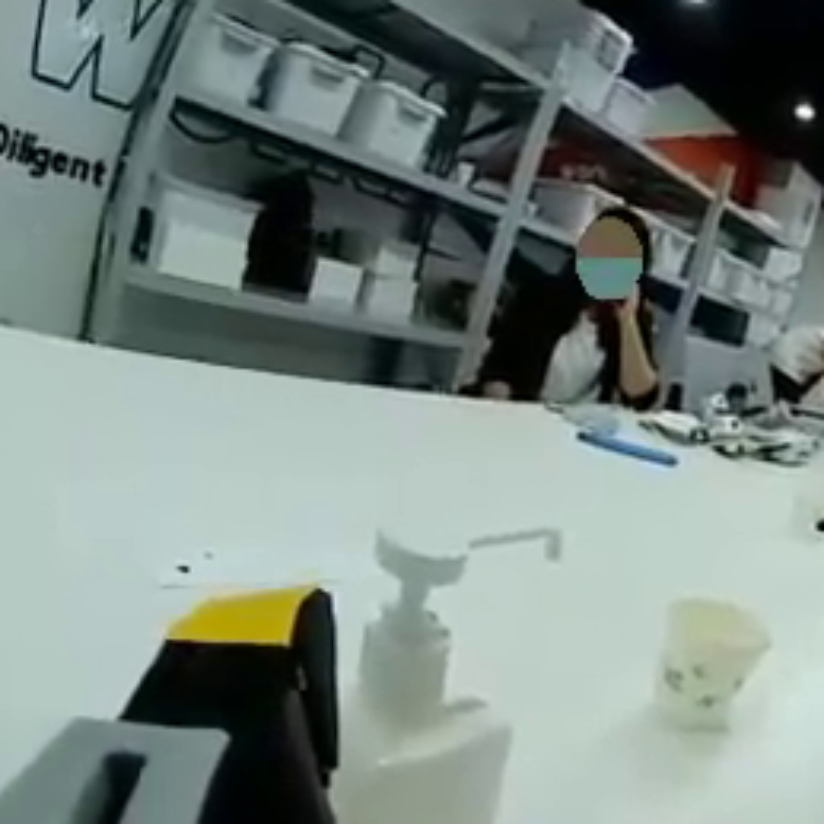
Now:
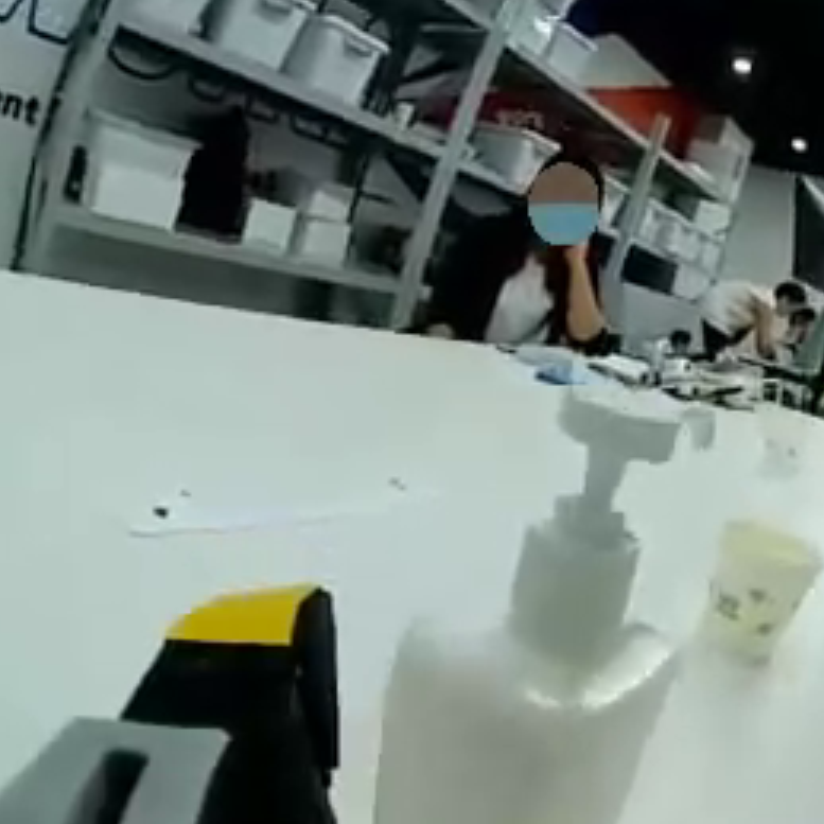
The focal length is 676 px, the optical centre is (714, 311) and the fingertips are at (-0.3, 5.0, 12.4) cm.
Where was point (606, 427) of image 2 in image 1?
[407, 564]
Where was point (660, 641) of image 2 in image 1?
[493, 714]
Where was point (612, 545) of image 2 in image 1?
[424, 642]
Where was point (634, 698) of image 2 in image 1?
[451, 757]
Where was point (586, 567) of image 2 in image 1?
[407, 657]
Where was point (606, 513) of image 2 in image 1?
[419, 619]
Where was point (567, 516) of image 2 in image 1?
[389, 619]
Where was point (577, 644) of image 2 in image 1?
[402, 710]
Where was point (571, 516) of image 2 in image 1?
[392, 619]
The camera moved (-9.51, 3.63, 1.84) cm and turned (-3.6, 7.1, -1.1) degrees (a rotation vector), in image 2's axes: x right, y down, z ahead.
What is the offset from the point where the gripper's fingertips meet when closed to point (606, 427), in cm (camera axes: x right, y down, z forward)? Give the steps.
In image 1: (407, 564)
Lens distortion: too large to triangulate
Depth ≈ 15.7 cm
Right of the camera = (x − centre x) × depth ÷ focal length = (606 − 714) × 15.7 ÷ 676 = -2.5 cm
Down from the camera = (y − centre y) × depth ÷ focal length = (427 − 311) × 15.7 ÷ 676 = 2.7 cm
From the fingertips = (right, down, depth) − fingertips = (-2.5, 2.7, 15.7) − (-0.3, 5.0, 12.4) = (-2.2, -2.3, 3.3) cm
Would closing now pinch that exact spot? no
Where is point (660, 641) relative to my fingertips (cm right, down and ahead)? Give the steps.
In image 1: (493, 714)
Lens distortion: too large to triangulate
Depth ≈ 18.8 cm
Right of the camera ≈ -1.7 cm
Down from the camera ≈ 10.0 cm
From the fingertips = (right, down, depth) − fingertips = (-1.7, 10.0, 18.8) − (-0.3, 5.0, 12.4) = (-1.4, 5.0, 6.4) cm
Would closing now pinch that exact spot? no
